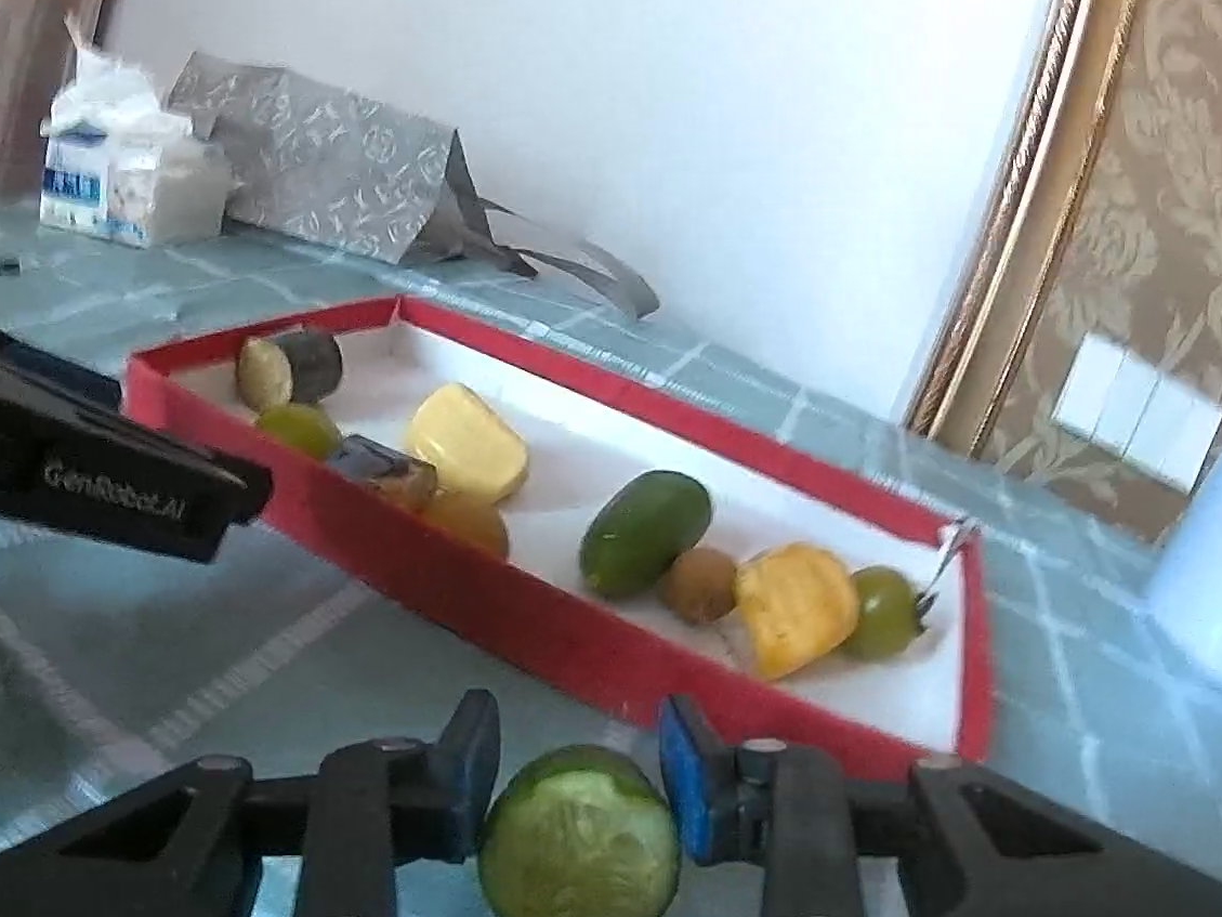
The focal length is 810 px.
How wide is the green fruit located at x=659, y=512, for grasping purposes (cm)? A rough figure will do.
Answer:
3 cm
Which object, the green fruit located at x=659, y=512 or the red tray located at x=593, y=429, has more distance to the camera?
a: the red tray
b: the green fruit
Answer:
a: the red tray
